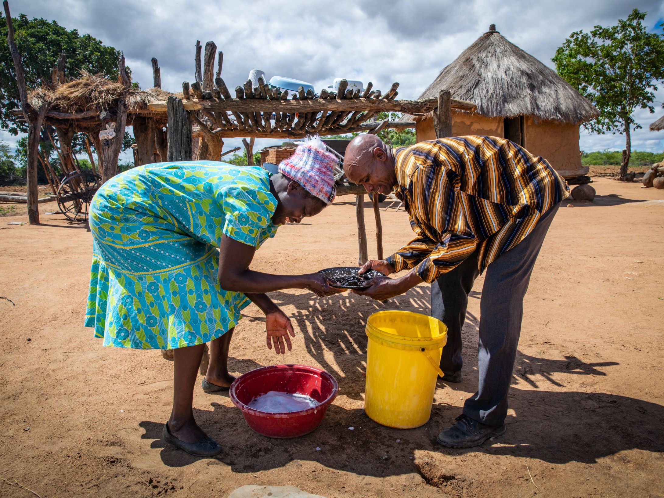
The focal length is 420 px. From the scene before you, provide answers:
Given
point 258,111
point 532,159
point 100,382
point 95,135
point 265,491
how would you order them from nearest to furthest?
point 265,491 < point 532,159 < point 100,382 < point 258,111 < point 95,135

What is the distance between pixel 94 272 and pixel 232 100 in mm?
1981

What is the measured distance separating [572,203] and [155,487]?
12879 mm

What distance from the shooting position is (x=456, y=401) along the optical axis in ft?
8.39

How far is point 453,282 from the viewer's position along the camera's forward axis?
8.55 ft

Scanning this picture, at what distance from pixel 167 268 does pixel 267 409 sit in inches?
39.0

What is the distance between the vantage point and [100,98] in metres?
8.46

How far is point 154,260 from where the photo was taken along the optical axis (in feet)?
5.97

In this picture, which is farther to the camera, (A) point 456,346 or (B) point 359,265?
(B) point 359,265

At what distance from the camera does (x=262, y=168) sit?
2.13 meters

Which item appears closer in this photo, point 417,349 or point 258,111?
point 417,349

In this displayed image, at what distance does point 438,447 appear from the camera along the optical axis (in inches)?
82.5

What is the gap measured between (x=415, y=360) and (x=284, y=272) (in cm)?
304

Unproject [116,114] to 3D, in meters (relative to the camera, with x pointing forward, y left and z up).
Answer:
(8.77, 4.55, 2.84)

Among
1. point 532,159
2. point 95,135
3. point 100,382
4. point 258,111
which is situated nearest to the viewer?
point 532,159

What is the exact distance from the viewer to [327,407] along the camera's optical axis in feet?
7.51

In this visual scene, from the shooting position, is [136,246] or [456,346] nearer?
[136,246]

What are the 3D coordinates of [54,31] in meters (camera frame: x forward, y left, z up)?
(21.60, 14.39, 11.30)

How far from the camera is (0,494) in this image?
1.71 m

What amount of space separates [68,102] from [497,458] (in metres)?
10.4

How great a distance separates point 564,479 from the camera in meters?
1.85

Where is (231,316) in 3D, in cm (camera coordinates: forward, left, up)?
(201, 48, -32)

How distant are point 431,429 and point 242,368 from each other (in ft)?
4.54
